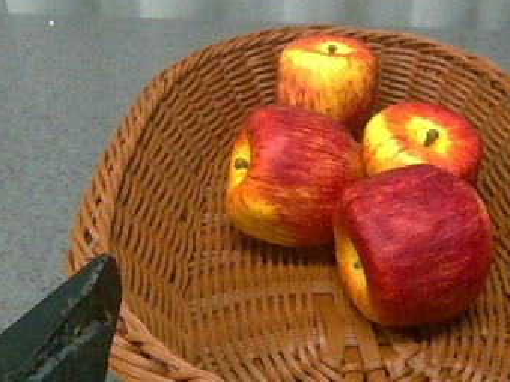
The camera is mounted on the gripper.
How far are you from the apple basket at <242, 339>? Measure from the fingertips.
Something like 179mm.
